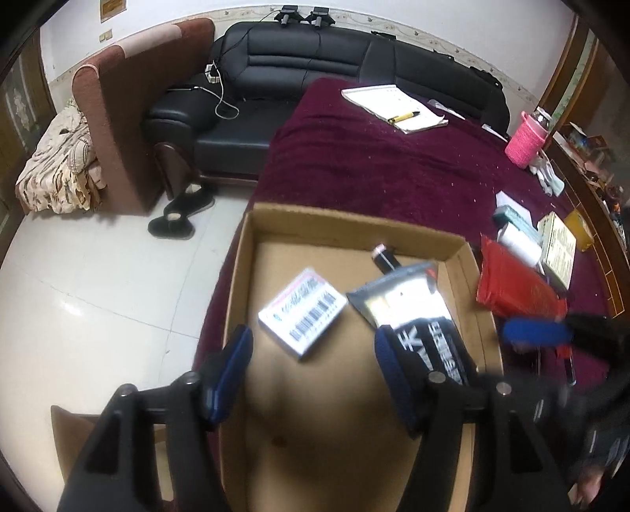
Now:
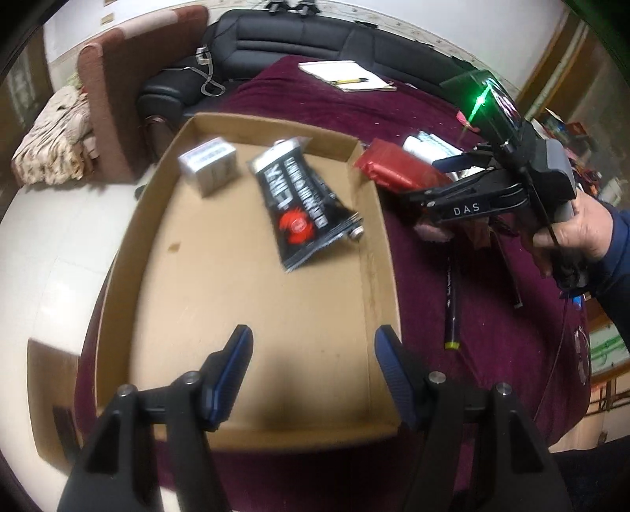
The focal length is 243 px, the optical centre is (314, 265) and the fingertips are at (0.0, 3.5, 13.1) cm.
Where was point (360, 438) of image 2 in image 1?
out of view
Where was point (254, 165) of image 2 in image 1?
[368, 308]
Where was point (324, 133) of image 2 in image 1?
[433, 236]
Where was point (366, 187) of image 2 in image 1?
[482, 315]
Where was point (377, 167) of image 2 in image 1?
[499, 298]
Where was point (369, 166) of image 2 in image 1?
[493, 296]
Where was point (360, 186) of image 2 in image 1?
[472, 309]
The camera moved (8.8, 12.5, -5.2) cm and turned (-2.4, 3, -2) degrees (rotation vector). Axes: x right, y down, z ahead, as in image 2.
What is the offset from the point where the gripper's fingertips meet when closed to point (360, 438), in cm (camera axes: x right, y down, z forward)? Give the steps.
Match in image 1: out of view, so can't triangulate
Estimated depth ≈ 12.6 cm
Right of the camera ≈ 3.0 cm
Down from the camera ≈ 11.2 cm
Offset = (right, down, depth) − fingertips = (3.0, 11.2, 12.6) − (0.0, 3.5, 13.1) = (3.0, 7.7, -0.5) cm
Would closing now pinch that exact spot? no
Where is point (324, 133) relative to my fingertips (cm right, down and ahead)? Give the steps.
Match in image 1: (433, 236)
Lens distortion: too large to triangulate
Estimated depth ≈ 25.8 cm
Right of the camera ≈ 1.2 cm
Down from the camera ≈ -15.7 cm
Offset = (right, down, depth) − fingertips = (1.2, -15.7, 25.8) − (0.0, 3.5, 13.1) = (1.2, -19.2, 12.7) cm
Would closing now pinch that exact spot? no
